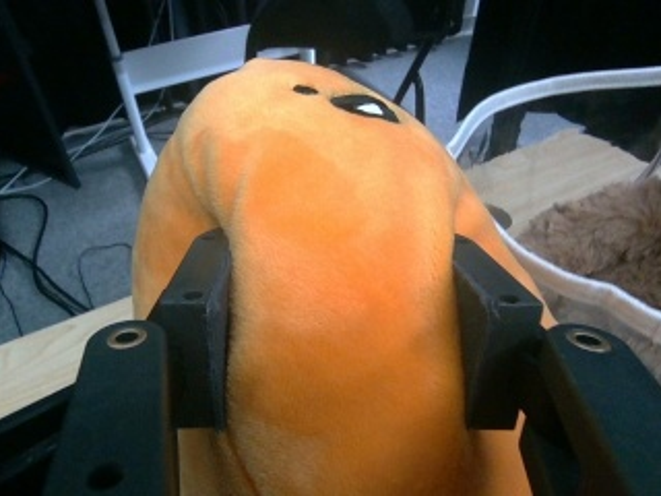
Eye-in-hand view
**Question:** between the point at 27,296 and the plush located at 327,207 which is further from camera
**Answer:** point at 27,296

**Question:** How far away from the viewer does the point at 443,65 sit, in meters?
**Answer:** 2.349

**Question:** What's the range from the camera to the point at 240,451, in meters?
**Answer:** 0.081

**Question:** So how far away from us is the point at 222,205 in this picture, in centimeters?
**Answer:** 9.3

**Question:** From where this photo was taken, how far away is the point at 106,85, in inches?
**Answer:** 68.2

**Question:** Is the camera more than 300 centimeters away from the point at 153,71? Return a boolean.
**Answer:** false

